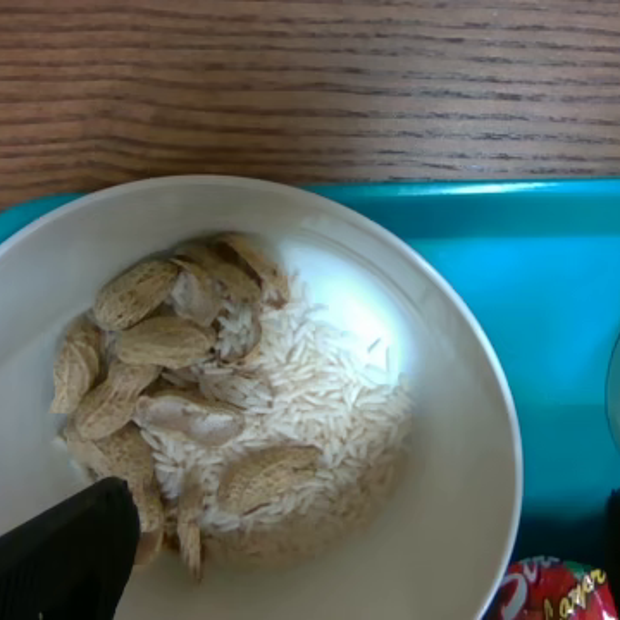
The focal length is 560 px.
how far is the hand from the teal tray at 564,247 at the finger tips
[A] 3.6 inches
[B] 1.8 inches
[A]

